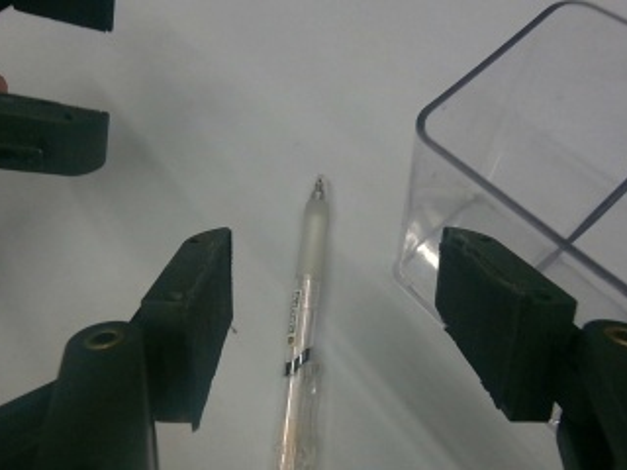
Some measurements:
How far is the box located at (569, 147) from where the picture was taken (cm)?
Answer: 20.9
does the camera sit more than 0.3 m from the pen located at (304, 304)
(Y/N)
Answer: N.
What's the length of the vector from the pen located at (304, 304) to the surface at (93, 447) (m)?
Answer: 0.145
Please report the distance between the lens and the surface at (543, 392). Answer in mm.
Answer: 73
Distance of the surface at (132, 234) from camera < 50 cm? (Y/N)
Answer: Y.
